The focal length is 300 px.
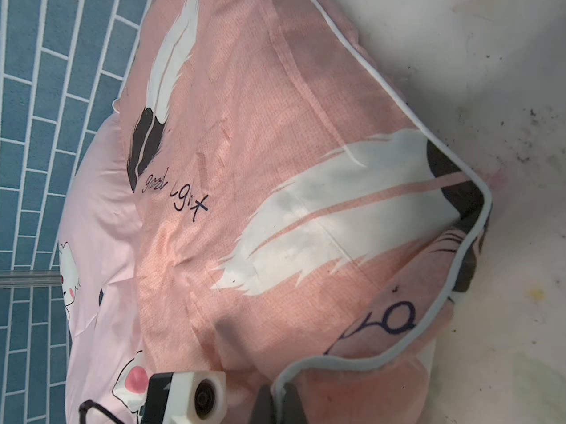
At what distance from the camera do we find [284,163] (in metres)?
0.20

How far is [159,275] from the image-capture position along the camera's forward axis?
315mm

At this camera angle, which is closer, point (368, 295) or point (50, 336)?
point (368, 295)

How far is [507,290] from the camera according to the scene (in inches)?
7.14

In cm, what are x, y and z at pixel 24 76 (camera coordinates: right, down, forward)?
(-42.7, -20.8, 47.7)

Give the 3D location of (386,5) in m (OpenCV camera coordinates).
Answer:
(0.085, -0.159, 0.259)

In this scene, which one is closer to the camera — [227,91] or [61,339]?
[227,91]

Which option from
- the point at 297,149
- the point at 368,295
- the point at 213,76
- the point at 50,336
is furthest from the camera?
the point at 50,336

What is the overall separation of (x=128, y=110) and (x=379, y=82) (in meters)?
0.43

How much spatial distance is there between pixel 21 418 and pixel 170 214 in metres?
0.72

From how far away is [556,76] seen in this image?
178 mm

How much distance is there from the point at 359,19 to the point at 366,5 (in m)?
0.01

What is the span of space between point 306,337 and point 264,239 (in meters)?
0.06

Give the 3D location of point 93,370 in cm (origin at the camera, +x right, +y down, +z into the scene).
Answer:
(-26.1, 20.5, 39.3)

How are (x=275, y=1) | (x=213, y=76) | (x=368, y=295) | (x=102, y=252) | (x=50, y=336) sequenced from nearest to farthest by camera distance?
(x=368, y=295), (x=275, y=1), (x=213, y=76), (x=102, y=252), (x=50, y=336)

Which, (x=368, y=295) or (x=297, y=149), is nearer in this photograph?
(x=368, y=295)

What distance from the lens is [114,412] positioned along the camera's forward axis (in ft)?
1.13

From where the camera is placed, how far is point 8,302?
0.75m

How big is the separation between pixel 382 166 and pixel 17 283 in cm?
101.9

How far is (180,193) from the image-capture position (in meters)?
0.30

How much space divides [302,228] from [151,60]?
0.38 meters

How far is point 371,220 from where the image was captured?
6.79 inches

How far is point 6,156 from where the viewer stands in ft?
1.83
